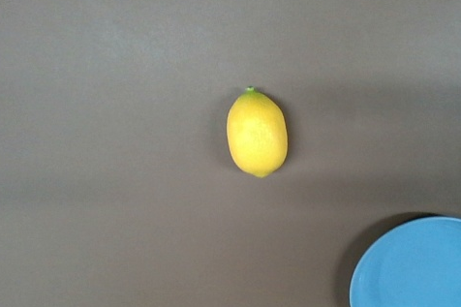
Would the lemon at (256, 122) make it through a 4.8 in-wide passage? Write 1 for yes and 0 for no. 1
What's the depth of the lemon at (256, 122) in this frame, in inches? Maybe 14.5 in.
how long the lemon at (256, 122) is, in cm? I'd guess 8.7 cm.
